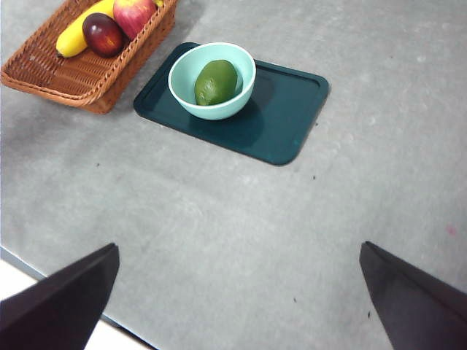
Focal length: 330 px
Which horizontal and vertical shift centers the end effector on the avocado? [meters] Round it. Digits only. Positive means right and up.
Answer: [-0.03, 0.03]
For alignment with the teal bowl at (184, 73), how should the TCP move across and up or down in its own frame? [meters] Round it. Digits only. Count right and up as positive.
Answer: [-0.08, 0.04]
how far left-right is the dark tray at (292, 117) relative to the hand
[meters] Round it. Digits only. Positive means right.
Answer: 0.07
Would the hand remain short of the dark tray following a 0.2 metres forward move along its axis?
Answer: yep
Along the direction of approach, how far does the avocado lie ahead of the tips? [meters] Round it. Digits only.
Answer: 0.35
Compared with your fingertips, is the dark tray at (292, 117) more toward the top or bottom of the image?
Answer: top
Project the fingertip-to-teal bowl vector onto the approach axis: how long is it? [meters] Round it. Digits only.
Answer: 0.38
